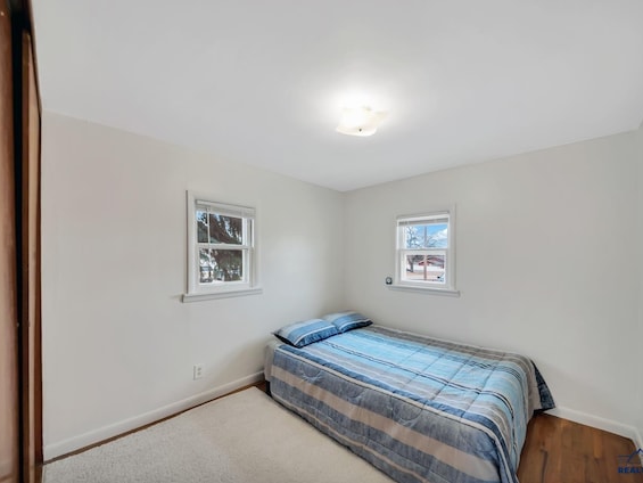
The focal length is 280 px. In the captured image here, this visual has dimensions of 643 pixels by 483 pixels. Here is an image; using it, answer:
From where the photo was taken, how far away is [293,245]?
336 cm

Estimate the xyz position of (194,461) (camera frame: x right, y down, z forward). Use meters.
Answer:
(-0.83, 1.43, 1.81)

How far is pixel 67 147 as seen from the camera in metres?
1.89

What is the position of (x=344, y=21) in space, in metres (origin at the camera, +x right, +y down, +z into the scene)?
(0.09, -0.91, 1.15)

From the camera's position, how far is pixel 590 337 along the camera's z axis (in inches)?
88.5

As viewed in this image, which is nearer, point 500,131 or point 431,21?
point 431,21

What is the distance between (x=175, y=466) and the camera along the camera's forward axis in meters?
1.77

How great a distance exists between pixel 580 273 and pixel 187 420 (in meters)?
3.40

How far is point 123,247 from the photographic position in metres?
2.11

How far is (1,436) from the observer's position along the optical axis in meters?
0.56

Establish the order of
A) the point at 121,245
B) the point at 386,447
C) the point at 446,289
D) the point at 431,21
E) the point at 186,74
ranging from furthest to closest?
the point at 446,289 → the point at 121,245 → the point at 386,447 → the point at 186,74 → the point at 431,21

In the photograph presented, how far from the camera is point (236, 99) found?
172cm

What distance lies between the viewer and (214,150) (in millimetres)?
2554

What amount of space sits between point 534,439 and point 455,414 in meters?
1.04

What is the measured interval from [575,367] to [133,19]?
3635mm

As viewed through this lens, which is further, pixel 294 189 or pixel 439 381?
pixel 294 189

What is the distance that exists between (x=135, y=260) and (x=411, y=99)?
2289 mm

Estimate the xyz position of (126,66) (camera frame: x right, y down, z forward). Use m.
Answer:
(-0.99, -0.89, 1.42)

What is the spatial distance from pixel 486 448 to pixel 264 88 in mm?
2289

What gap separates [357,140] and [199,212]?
1.57 metres

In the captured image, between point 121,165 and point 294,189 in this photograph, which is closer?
point 121,165

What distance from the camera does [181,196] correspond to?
2423 millimetres

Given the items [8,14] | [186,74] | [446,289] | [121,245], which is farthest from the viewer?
[446,289]
